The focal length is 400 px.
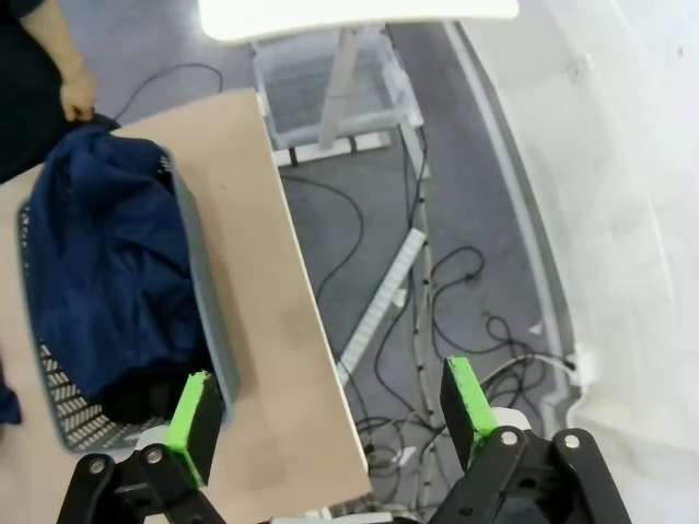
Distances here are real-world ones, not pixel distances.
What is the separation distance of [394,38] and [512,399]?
158.1 centimetres

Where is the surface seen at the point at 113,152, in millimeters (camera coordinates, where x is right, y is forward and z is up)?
(-231, 332, 109)

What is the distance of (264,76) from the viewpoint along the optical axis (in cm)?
132.9

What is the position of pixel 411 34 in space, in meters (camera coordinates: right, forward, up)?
(0.276, 1.559, 1.016)

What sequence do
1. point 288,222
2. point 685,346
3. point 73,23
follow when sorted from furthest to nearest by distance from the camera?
point 73,23 → point 685,346 → point 288,222

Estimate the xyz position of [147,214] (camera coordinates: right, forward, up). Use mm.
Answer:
(-192, 343, 46)

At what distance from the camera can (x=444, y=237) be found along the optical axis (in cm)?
145.4

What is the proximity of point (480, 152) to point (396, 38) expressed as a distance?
624 mm

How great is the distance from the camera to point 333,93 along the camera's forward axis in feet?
3.286

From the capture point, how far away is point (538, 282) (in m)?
1.474

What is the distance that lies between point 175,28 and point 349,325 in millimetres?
1460

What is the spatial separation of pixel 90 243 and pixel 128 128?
0.214 m

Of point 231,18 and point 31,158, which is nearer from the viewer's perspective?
point 231,18

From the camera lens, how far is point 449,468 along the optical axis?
4.394 ft

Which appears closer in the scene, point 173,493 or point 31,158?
point 173,493

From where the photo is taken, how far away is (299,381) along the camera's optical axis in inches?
18.98

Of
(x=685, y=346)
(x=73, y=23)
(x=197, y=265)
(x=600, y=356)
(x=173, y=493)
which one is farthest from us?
(x=73, y=23)

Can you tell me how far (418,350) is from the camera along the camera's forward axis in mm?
1395

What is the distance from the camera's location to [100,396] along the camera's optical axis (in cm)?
37.2

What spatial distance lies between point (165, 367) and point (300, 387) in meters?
0.173

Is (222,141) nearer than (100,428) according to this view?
No

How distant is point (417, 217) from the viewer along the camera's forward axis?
4.752 ft

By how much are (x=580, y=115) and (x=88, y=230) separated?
131.9cm
